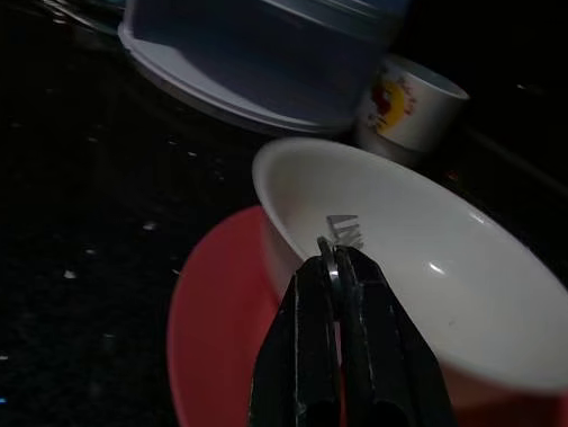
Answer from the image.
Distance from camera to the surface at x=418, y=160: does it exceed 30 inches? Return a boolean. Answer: false
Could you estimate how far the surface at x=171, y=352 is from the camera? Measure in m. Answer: 0.143 metres
